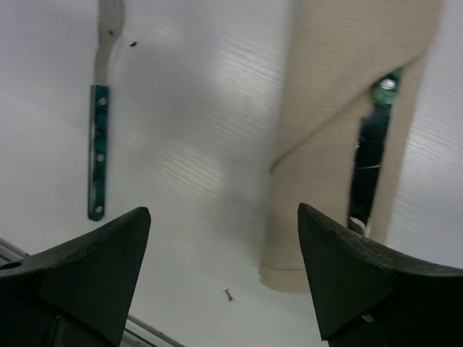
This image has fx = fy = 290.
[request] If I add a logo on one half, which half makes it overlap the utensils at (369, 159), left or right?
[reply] Right.
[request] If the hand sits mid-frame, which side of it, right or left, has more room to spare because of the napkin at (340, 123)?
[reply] Left.
